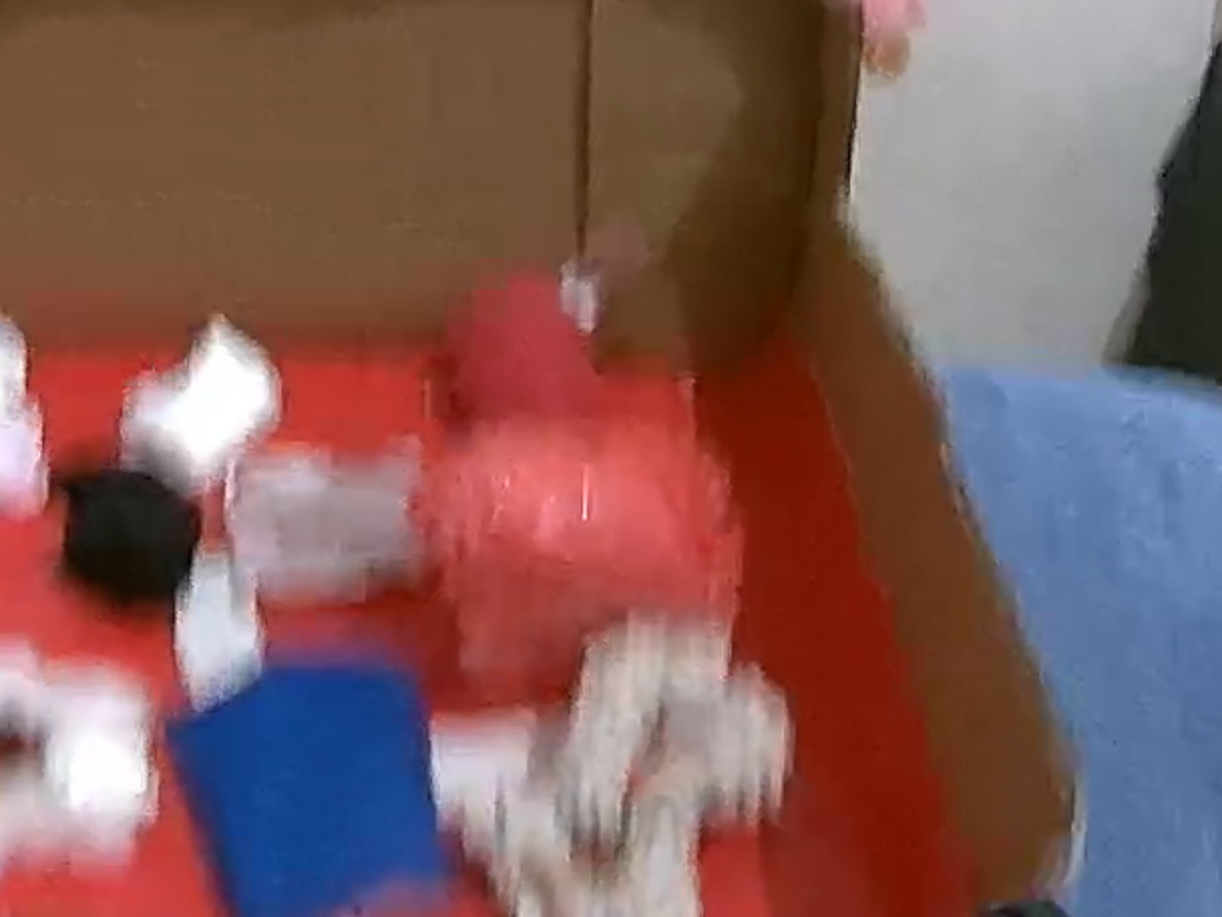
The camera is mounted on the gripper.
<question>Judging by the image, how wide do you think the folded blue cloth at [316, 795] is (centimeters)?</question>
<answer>Somewhere near 4.6 cm.</answer>
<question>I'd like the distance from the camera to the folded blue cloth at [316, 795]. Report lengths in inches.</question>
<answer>Somewhere near 9.2 in.</answer>
